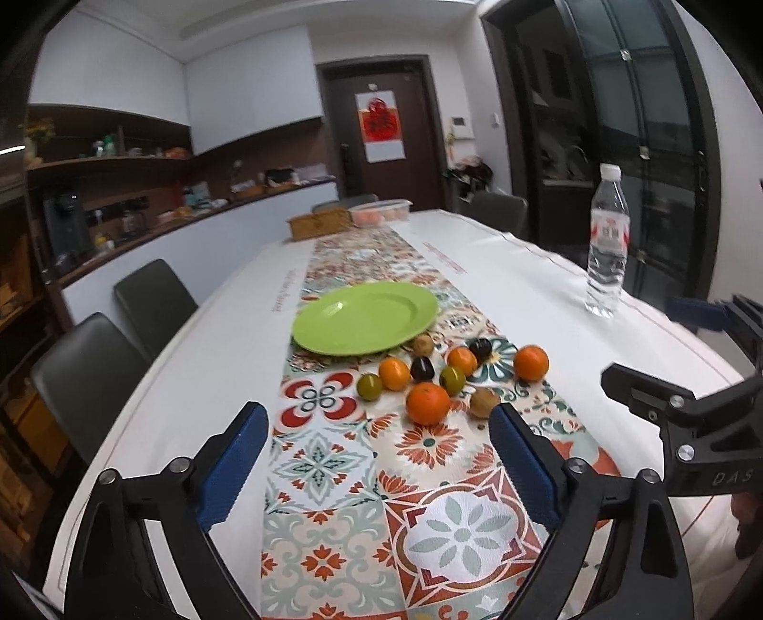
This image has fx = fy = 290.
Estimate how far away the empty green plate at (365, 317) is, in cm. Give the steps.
Actual span ≈ 21.6 cm
Opposite edges: (292, 329), (440, 308)
Span in the image = √((440 − 292)² + (329 − 308)²) = 149 px
Distance from the camera = focal length × actual span ÷ span in the image = 290 × 21.6 ÷ 149 = 42.0 cm
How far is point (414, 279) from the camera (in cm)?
56.8
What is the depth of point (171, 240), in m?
1.197
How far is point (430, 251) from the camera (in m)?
0.724
